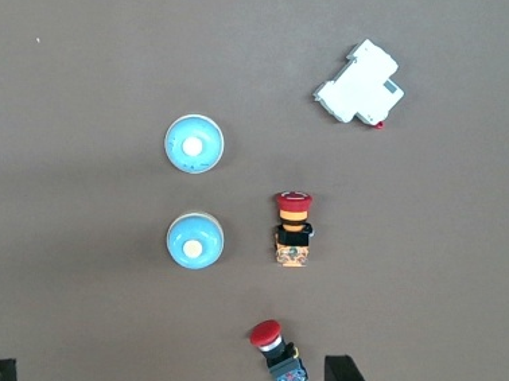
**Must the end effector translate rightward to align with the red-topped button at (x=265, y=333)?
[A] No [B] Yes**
[B] Yes

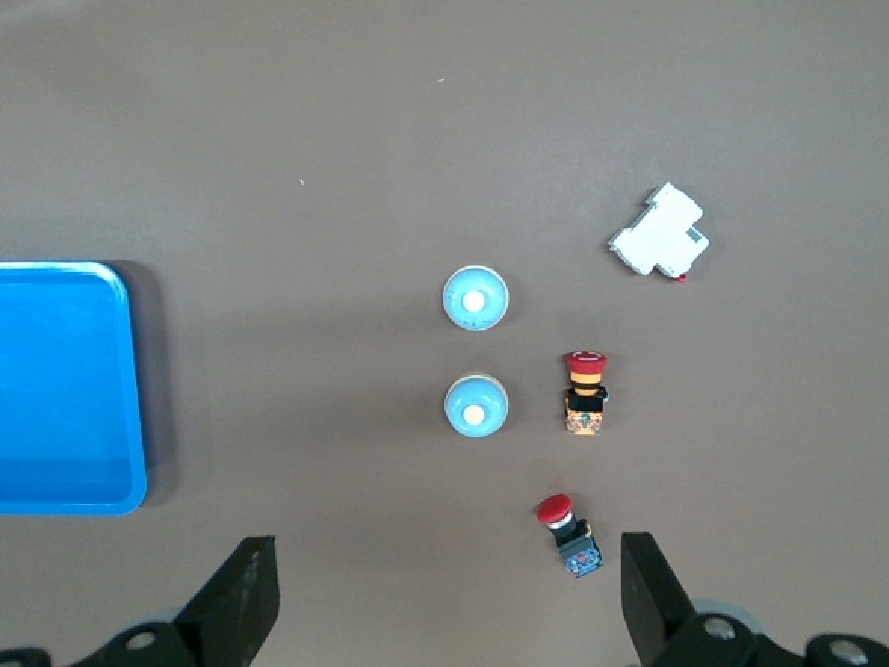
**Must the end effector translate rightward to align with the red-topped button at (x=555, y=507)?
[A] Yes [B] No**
[A] Yes

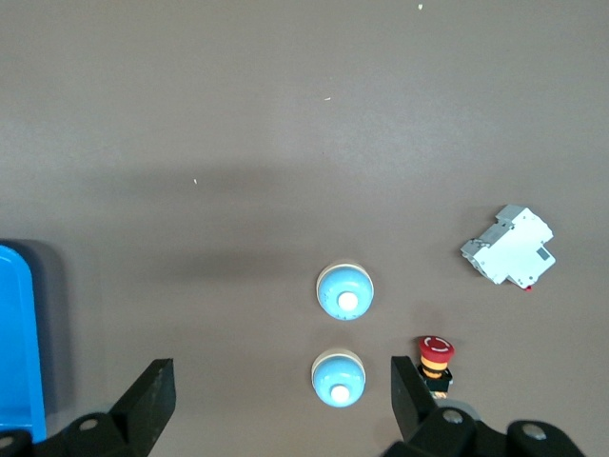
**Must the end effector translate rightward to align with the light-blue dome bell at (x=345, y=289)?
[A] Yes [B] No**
[A] Yes

